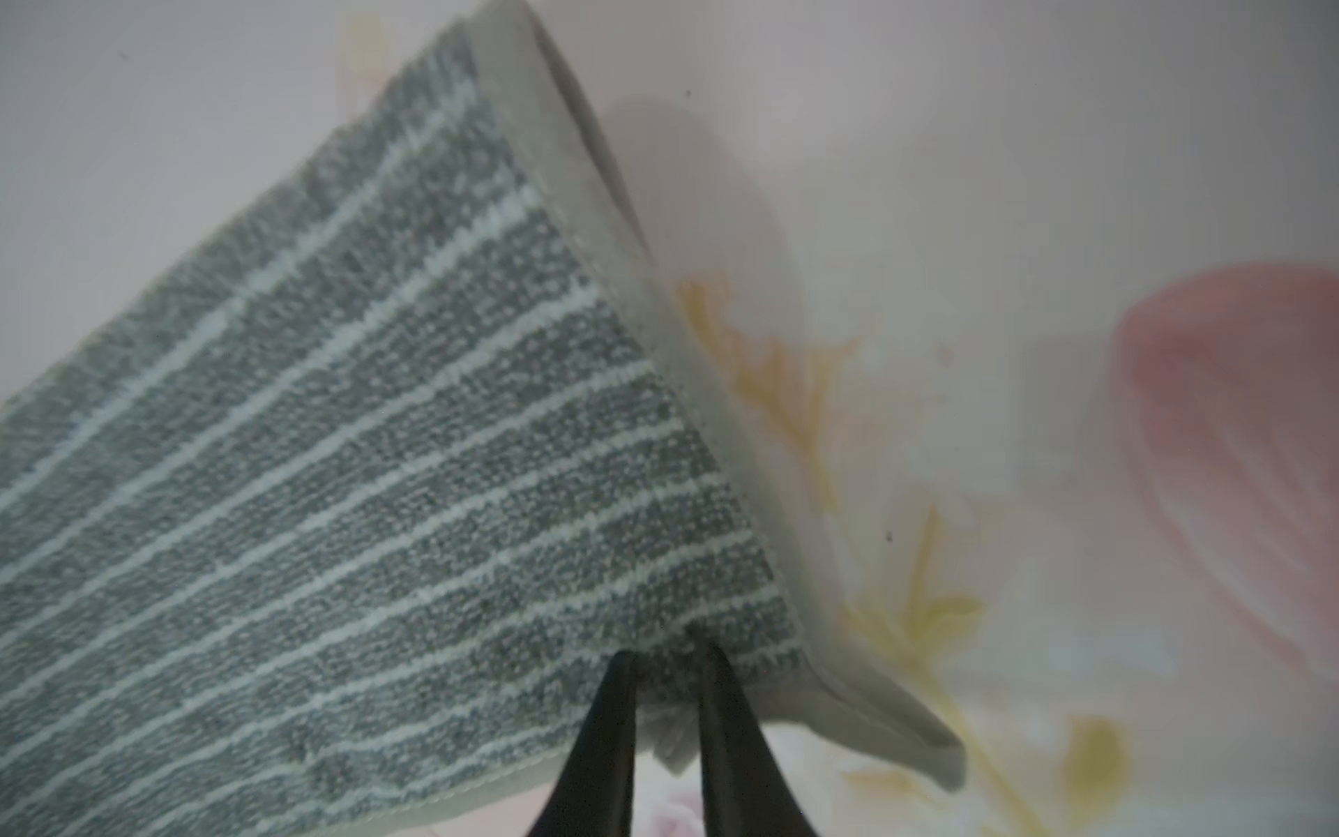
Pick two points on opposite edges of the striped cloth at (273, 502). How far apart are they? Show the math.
Real size ≈ 12.0 cm
Edge pixels: (149, 291), (443, 793)
Size in pixels = sqrt((443 - 149)^2 + (793 - 291)^2) = 582 px
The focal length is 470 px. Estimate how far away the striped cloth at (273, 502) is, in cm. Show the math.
Distance from the camera = focal length * real size / size in pixels = 470 * 12.0 / 582 = 9.7 cm
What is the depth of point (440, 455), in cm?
8.8
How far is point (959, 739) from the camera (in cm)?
9.9
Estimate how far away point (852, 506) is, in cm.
9.4
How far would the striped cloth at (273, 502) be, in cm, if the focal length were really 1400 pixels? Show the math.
Distance from the camera = focal length * real size / size in pixels = 1400 * 12.0 / 582 = 28.9 cm
